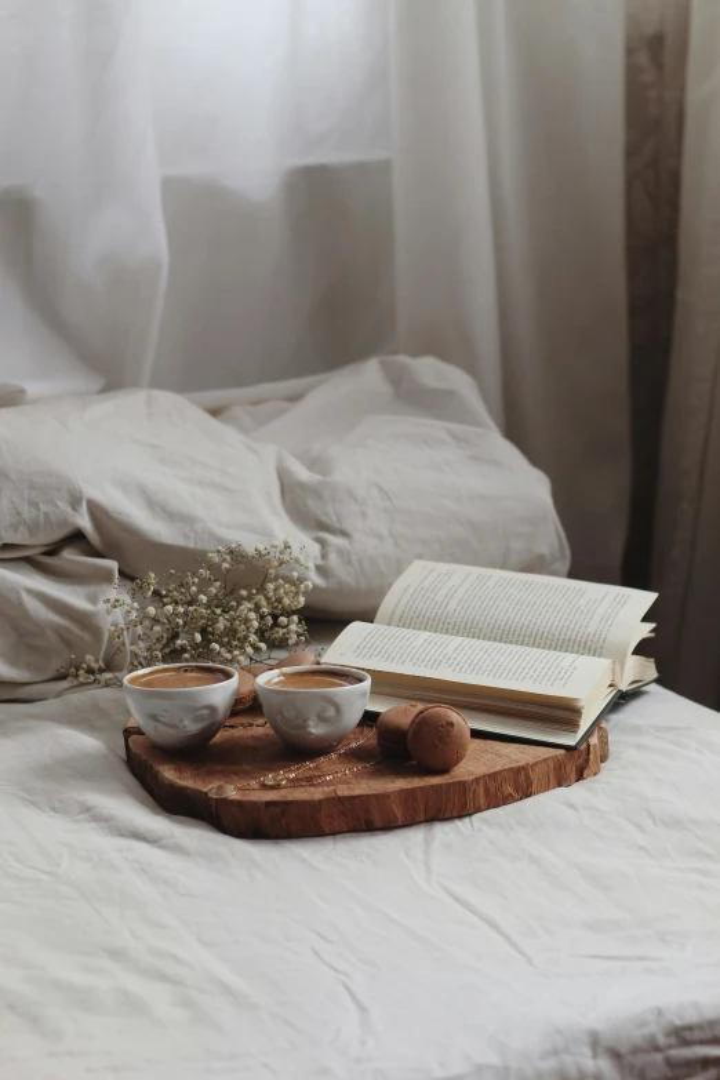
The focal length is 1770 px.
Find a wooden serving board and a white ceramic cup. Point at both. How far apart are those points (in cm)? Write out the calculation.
Wooden serving board: at (344, 795), depth ≈ 110.0 cm
White ceramic cup: at (181, 708), depth ≈ 114.1 cm
Difference across the image ≈ 11.7 cm
Depth difference = 114.1 - 110.0 = 4.1 cm
Total distance = sqrt(difference across the image^2 + depth difference^2) = sqrt(11.7^2 + 4.1^2) = 12.4 cm
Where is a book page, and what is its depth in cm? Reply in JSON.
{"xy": [469, 661], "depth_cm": 125.6}
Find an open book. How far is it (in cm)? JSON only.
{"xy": [502, 650], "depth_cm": 127.4}
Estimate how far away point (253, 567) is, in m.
1.397
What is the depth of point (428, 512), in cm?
150.5
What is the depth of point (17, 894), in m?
1.033
